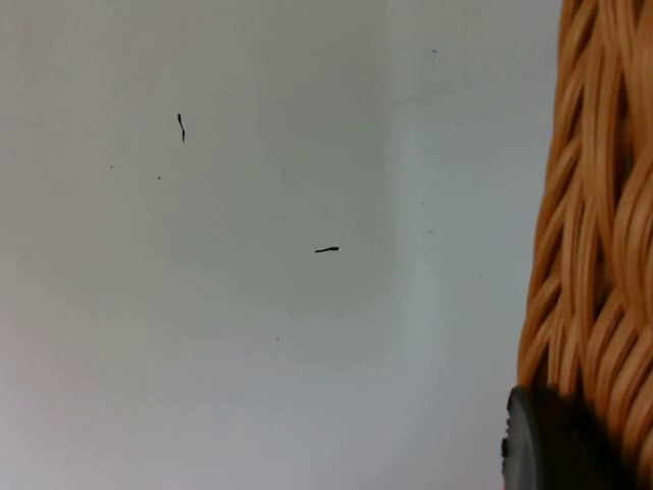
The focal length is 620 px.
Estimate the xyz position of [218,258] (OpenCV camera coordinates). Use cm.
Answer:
(-5.9, 0.1, 33.1)

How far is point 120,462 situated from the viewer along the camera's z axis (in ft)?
1.076

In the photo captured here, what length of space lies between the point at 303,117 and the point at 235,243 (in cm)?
7.7

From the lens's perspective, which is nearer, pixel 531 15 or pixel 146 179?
pixel 146 179

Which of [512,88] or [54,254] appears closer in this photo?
[54,254]

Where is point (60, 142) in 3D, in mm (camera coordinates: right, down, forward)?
(-126, -53, 294)

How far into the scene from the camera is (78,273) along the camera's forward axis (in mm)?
306

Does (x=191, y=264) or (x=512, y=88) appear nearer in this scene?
(x=191, y=264)

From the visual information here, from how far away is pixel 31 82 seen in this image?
286 mm

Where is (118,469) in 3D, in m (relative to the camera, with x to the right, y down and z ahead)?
(-0.110, 0.111, 0.328)

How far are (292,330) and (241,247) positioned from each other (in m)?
0.056

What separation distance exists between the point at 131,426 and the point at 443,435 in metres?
0.194

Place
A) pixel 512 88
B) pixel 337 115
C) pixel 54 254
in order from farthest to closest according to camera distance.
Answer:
pixel 512 88, pixel 337 115, pixel 54 254

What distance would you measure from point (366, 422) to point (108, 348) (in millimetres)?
157

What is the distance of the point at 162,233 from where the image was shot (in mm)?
318

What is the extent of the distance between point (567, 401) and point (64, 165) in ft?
0.849

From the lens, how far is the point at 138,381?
1.066 feet

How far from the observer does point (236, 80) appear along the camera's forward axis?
0.320 metres

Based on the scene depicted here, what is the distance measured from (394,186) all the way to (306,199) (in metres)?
0.055

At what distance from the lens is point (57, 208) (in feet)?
0.979

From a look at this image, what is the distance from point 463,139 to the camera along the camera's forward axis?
376mm

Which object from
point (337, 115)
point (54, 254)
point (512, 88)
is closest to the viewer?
point (54, 254)

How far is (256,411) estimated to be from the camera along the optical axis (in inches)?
13.87
